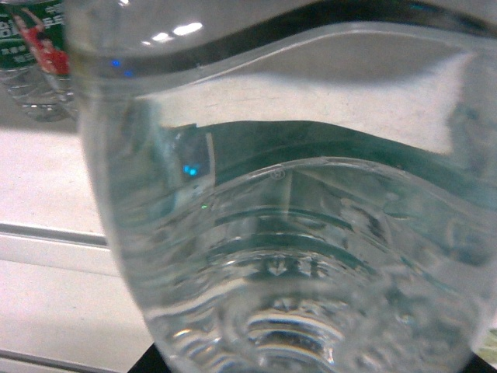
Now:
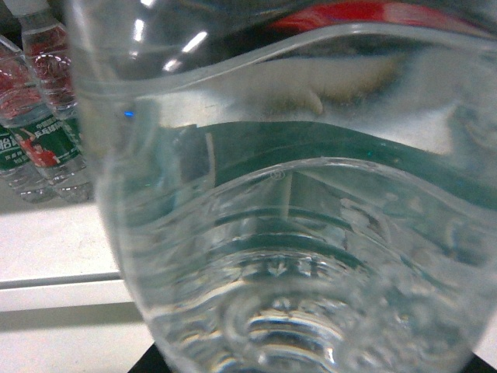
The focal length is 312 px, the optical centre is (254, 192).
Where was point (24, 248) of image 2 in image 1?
[20, 180]
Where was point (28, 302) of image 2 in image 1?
[19, 254]
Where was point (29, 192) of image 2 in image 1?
[34, 105]
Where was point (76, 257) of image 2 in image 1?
[86, 208]
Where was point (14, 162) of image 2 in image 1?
[14, 60]
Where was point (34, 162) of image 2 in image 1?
[41, 65]
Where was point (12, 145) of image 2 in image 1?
[12, 35]
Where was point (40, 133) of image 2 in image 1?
[51, 21]
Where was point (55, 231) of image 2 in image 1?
[62, 166]
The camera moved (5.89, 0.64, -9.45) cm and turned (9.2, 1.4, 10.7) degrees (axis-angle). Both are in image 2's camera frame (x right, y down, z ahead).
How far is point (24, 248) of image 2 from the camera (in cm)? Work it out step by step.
Same point in image 1: (20, 180)
Lens distortion: small
With the camera's turn undone = (20, 180) rotated by (-9.2, -1.4, -10.7) degrees = (10, 277)
Parallax in y = 277 - 248 = 29 px
Pixels from centre = 277 - 192 = 85 px
Depth = (focal length * move down - pixels from centre * move ahead) / parallax = (312 * 0.64 - 85 * (-9.45)) / 29 = (199.68 - (-803.25)) / 29 = 1002.93 / 29 = 34.6 cm
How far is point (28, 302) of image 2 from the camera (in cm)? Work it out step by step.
Same point in image 1: (19, 254)
Lens distortion: small
With the camera's turn undone = (19, 254) rotated by (-9.2, -1.4, -10.7) degrees = (14, 358)
Parallax in y = 358 - 302 = 56 px
Pixels from centre = 358 - 192 = 166 px
Depth = (focal length * move down - pixels from centre * move ahead) / parallax = (312 * 0.64 - 166 * (-9.45)) / 56 = (199.68 - (-1568.7)) / 56 = 1768.38 / 56 = 31.6 cm
